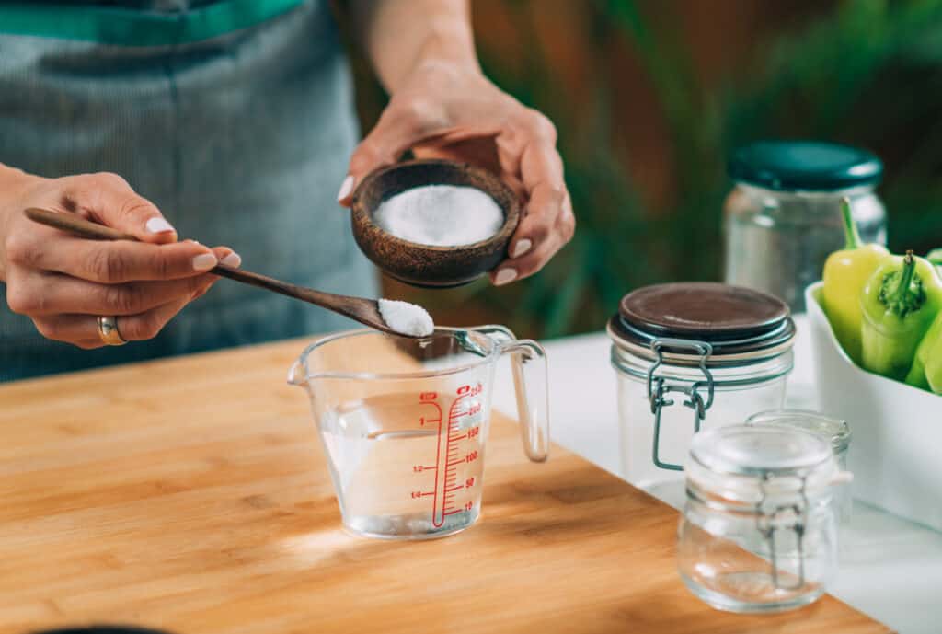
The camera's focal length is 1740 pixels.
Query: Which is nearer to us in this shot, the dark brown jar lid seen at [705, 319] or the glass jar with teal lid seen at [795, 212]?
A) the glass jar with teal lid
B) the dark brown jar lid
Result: B) the dark brown jar lid
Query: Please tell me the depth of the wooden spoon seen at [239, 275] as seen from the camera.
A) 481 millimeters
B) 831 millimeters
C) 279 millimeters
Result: B) 831 millimeters
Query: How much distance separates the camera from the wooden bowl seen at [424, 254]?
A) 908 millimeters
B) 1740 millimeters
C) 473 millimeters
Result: A) 908 millimeters
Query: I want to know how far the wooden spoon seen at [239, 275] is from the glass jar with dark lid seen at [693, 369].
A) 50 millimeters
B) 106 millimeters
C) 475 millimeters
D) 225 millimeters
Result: D) 225 millimeters
